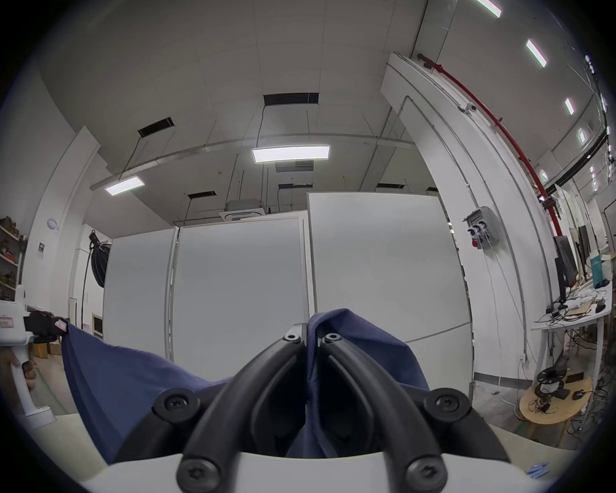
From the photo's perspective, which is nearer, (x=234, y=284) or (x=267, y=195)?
(x=234, y=284)

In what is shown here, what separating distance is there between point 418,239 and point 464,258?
1130 millimetres

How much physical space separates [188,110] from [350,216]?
483.2 cm

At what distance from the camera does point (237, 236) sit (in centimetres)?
128.2

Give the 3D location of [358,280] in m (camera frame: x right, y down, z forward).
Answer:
(0.320, 0.212, 1.156)

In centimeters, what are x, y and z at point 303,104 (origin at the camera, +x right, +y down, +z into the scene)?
(-10.8, -331.4, 364.6)

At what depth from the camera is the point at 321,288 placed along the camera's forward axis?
113.9cm

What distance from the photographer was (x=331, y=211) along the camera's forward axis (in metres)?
1.33

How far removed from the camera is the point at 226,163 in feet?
17.22

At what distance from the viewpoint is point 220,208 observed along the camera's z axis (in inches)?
296.11

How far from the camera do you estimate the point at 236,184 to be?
6.28 meters

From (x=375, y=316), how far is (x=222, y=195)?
23.612 ft

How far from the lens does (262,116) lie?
3830 mm

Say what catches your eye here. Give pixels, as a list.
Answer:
- shirt (356,339)

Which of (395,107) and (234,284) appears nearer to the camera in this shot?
(234,284)

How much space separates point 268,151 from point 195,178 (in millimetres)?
4509

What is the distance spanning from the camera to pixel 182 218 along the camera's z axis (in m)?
7.74

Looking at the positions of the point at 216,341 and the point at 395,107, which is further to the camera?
the point at 395,107
